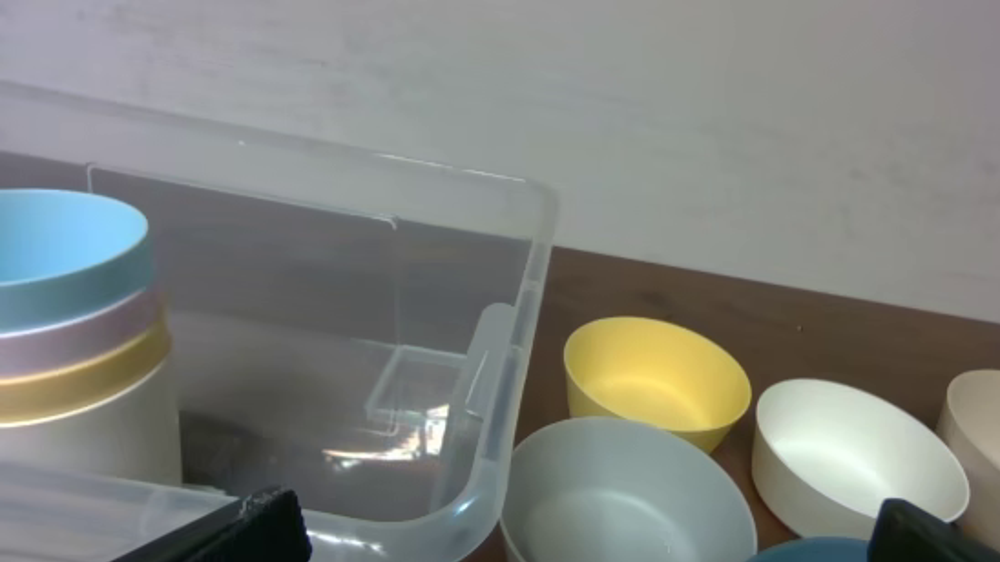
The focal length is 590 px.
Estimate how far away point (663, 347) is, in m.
0.416
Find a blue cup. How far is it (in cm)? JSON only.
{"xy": [75, 236], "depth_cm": 21.9}
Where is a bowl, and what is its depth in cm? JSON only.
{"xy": [630, 537], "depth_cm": 30.3}
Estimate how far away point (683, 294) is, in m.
0.554
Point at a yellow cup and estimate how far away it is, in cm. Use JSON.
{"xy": [654, 376], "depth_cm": 42.1}
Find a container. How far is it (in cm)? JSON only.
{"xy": [354, 258], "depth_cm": 36.2}
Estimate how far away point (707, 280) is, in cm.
59.2
